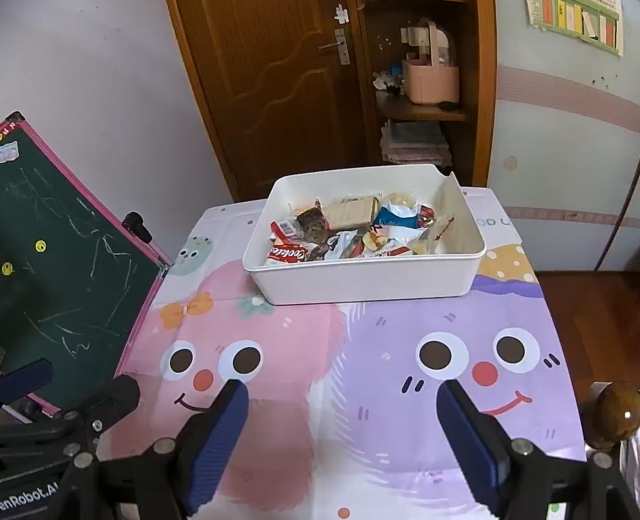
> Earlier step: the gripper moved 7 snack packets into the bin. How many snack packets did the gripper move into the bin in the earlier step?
7 snack packets
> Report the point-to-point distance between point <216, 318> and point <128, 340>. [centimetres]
37.7cm
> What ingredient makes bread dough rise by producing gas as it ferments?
Yeast
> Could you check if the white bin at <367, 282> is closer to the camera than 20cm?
no
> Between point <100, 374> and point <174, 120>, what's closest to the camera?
point <100, 374>
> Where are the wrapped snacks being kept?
The wrapped snacks are in the white bin on the table.
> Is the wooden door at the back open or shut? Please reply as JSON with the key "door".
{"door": "shut"}
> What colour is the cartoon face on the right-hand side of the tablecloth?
Purple
